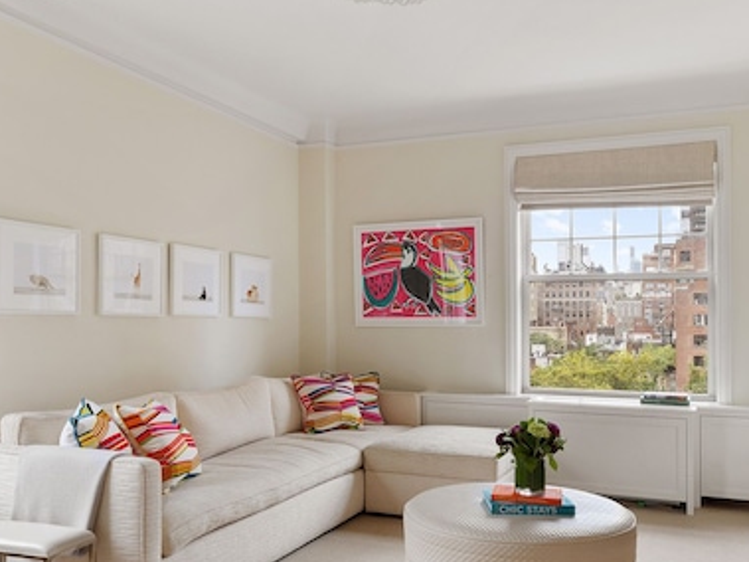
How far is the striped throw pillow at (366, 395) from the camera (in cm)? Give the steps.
Opposite edges: (365, 373), (371, 425)
Real span ≈ 36.5 cm
Apparent span = sqrt((371 - 365)^2 + (425 - 373)^2) = 52 px
Focal length ≈ 750 px
Distance = focal length * real span / apparent span = 750 * 36.5 / 52 = 526.4 cm
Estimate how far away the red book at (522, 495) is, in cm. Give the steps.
Opposite edges: (490, 493), (564, 496)
Real span ≈ 28.7 cm
Apparent span = sqrt((564 - 490)^2 + (496 - 493)^2) = 74 px
Distance = focal length * real span / apparent span = 750 * 28.7 / 74 = 290.9 cm
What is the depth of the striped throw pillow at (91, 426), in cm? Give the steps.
Opposite edges: (59, 443), (131, 443)
Real span ≈ 29.2 cm
Apparent span = 131 - 59 = 72 px
Distance = focal length * real span / apparent span = 750 * 29.2 / 72 = 304.2 cm
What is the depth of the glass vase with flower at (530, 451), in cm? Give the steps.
Opposite edges: (531, 416), (531, 494)
Real span ≈ 30.8 cm
Apparent span = 494 - 416 = 78 px
Distance = focal length * real span / apparent span = 750 * 30.8 / 78 = 296.2 cm
